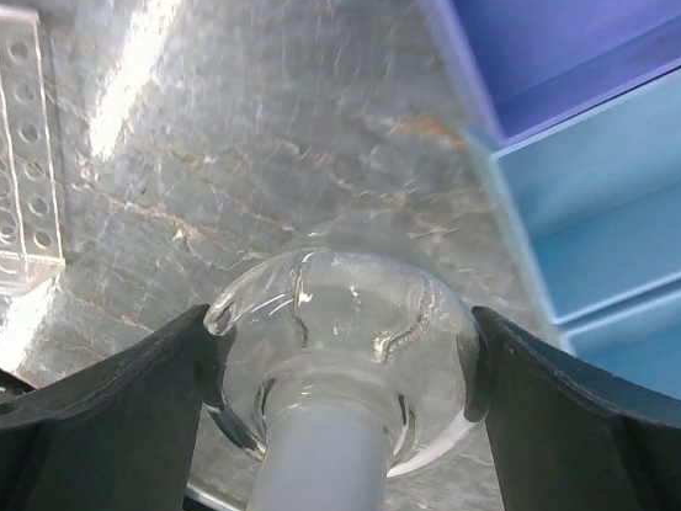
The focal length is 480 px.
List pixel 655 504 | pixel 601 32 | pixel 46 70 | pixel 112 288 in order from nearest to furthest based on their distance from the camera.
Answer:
pixel 655 504
pixel 601 32
pixel 46 70
pixel 112 288

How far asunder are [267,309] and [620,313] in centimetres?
14.1

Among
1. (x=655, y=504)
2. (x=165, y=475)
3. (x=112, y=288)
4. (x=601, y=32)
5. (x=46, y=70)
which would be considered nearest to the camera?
(x=655, y=504)

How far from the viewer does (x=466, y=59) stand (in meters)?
0.151

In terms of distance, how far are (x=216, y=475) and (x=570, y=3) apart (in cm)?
34.2

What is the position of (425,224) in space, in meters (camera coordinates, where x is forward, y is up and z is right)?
(0.250, 0.016, 0.044)

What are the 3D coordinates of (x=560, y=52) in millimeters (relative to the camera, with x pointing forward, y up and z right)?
(211, 91, 98)

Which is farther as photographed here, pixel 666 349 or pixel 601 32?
pixel 666 349

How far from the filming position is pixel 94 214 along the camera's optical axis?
0.260 meters

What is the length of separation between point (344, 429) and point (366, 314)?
28 millimetres

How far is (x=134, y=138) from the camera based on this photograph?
243mm

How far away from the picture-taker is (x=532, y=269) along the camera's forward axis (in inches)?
7.00

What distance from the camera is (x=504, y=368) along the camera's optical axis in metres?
0.117

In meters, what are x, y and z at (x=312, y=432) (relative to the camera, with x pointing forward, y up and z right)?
(0.103, -0.038, -0.006)

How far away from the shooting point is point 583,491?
0.079 metres

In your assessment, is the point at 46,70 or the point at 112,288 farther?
the point at 112,288

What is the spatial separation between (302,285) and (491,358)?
54 millimetres

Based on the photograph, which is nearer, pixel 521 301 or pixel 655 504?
pixel 655 504

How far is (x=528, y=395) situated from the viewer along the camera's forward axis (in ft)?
0.333

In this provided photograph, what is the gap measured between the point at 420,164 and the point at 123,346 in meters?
0.205

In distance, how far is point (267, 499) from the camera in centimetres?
9.4

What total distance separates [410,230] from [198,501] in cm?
24.5

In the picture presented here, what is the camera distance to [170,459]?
0.362 ft
